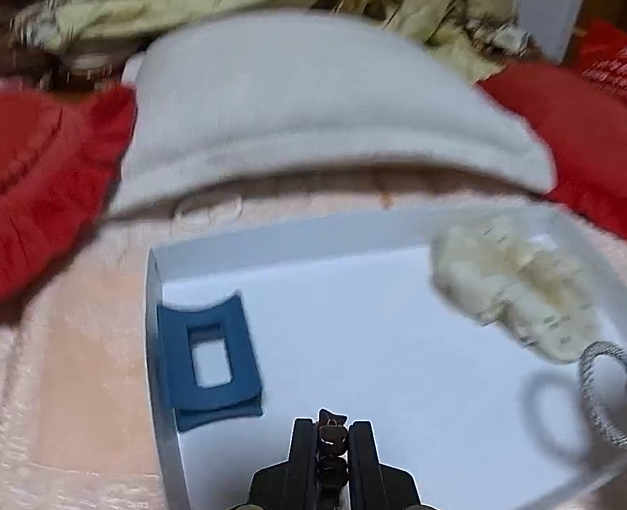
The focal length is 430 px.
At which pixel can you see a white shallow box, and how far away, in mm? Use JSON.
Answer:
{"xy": [159, 380], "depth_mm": 194}

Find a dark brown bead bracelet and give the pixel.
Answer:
(331, 436)

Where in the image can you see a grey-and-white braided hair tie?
(609, 394)

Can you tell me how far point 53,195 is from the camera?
9.93 inches

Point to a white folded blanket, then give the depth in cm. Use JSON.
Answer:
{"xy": [321, 103], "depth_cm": 31.9}

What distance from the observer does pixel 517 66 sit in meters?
0.543

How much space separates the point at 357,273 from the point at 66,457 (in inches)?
8.48

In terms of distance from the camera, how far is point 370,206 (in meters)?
0.355

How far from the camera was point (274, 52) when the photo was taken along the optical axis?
0.339 metres

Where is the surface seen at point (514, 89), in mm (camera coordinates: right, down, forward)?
(261, -232, 499)

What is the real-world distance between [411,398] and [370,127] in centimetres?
20.8

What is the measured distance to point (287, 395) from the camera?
0.719 ft

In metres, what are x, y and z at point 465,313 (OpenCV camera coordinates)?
(0.102, 0.037, 0.273)

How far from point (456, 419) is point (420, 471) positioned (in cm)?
3.9

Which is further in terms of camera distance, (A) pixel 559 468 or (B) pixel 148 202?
(B) pixel 148 202

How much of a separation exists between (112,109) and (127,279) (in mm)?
149

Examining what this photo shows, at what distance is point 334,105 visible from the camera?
1.050 ft

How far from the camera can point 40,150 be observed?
0.261 m

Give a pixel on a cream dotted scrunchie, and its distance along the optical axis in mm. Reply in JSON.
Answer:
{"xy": [515, 283], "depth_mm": 256}

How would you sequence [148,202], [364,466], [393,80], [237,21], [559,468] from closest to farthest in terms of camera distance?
[364,466] < [559,468] < [148,202] < [393,80] < [237,21]

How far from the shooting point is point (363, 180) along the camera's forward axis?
38.6 cm
